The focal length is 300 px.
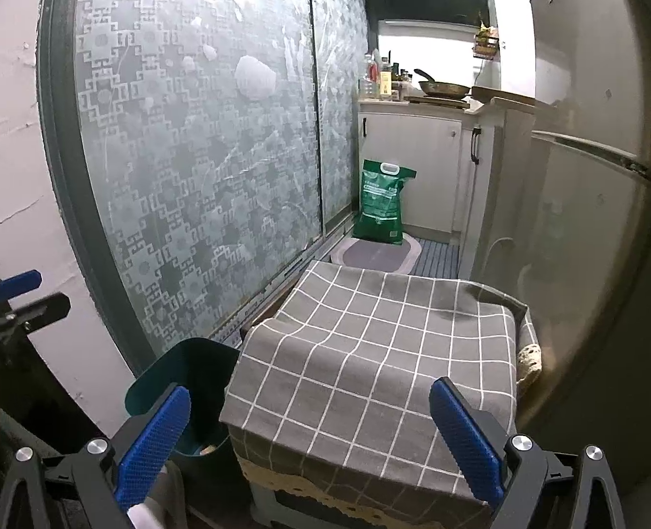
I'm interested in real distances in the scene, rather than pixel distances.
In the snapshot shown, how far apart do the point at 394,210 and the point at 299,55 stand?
889mm

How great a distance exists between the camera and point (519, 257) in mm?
466

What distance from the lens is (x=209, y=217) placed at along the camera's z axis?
2.234 feet

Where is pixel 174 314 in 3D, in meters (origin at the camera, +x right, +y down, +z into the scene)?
(-0.351, 0.111, 0.624)

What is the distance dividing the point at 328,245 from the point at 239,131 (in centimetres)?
75.7

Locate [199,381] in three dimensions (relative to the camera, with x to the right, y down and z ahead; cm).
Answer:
(-27.3, 25.0, 57.0)

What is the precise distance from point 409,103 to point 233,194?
1.069m

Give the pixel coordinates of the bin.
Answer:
[183, 381]

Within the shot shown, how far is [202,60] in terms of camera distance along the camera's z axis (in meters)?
0.524

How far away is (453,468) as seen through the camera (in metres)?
0.184

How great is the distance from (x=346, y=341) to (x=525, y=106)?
1.897ft

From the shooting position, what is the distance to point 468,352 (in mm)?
275

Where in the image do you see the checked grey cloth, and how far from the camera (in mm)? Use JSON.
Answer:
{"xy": [382, 357], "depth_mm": 282}

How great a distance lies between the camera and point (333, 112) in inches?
50.38

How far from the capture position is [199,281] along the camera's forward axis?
68.6cm

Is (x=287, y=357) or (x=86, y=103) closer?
(x=287, y=357)

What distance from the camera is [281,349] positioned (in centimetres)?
27.4

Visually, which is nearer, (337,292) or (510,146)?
(337,292)

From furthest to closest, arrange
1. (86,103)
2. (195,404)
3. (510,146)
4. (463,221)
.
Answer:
(463,221)
(195,404)
(510,146)
(86,103)
